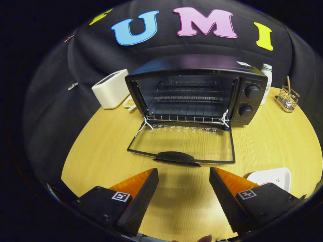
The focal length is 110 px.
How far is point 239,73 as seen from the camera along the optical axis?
0.510ft

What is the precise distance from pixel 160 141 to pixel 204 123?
0.143 metres

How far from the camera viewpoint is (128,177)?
260 mm

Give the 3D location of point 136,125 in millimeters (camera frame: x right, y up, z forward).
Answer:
(-91, -17, 396)

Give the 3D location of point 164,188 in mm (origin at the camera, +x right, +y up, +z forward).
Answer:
(-3, -183, 215)

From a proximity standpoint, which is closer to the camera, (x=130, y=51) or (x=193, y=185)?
(x=193, y=185)

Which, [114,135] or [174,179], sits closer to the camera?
[174,179]

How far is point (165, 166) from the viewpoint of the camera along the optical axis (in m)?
0.257

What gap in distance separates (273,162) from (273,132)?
0.116m

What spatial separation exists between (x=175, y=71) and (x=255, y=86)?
0.175 m

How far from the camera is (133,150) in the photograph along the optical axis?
29.9 centimetres

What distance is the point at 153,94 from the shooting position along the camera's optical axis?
37.3 cm

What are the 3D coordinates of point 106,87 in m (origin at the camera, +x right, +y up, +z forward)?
(-0.256, 0.172, 0.433)

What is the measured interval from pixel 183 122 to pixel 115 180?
0.296 metres

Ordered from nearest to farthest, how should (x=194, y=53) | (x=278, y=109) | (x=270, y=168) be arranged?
(x=270, y=168) < (x=278, y=109) < (x=194, y=53)

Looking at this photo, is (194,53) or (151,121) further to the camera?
(194,53)

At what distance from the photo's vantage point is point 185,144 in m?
0.285

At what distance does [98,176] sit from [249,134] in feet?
1.649

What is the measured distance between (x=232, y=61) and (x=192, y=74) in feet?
0.497

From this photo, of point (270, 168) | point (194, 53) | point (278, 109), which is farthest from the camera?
point (194, 53)

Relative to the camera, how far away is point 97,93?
1.530 ft

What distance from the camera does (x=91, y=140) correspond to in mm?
420

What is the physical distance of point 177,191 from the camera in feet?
0.660
